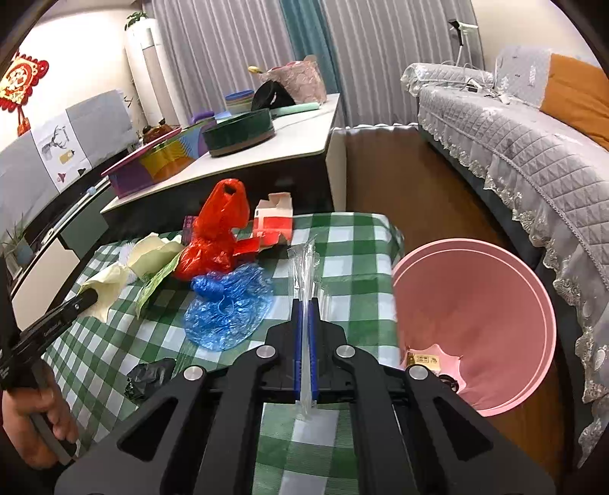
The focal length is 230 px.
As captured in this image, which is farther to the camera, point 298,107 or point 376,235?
point 298,107

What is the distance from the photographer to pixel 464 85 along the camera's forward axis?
3.005 feet

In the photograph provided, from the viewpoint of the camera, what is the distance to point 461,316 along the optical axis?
1.137 feet

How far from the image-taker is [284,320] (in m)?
0.223

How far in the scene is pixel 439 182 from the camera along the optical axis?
37.00 inches

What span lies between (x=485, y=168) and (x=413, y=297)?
25.02 inches

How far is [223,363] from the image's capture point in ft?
0.646

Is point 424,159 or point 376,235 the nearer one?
point 376,235

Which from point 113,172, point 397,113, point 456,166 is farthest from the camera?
point 397,113

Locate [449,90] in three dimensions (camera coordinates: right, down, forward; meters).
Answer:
(0.793, -0.870, 0.864)

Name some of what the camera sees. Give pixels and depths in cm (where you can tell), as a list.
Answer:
- pink bin (475,304): 31.3 cm
- clear wrapper (304,266)

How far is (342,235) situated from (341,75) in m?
2.000

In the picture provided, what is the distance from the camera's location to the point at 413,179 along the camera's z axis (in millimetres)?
1009

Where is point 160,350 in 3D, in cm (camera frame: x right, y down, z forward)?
(-16.9, 11.8, 21.9)

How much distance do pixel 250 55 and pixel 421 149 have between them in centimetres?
169.0

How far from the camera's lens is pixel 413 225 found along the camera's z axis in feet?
2.501

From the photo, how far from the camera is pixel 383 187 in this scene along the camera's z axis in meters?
1.008

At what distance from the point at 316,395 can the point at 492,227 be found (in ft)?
2.969
